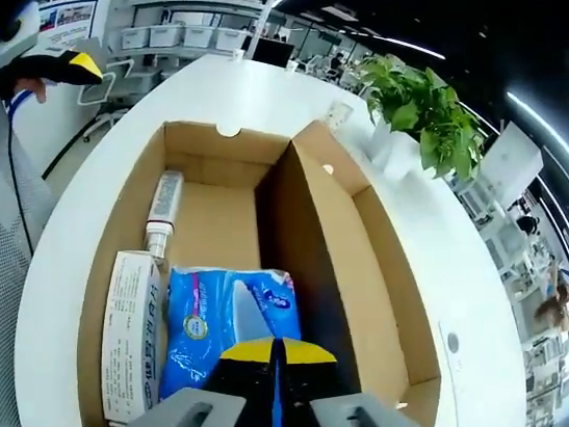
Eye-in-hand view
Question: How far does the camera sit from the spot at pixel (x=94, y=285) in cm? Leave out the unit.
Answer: 8.5

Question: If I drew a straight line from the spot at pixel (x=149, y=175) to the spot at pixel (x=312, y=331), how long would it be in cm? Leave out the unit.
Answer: 20.2

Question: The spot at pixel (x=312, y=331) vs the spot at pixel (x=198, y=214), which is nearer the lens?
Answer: spot at pixel (x=312, y=331)

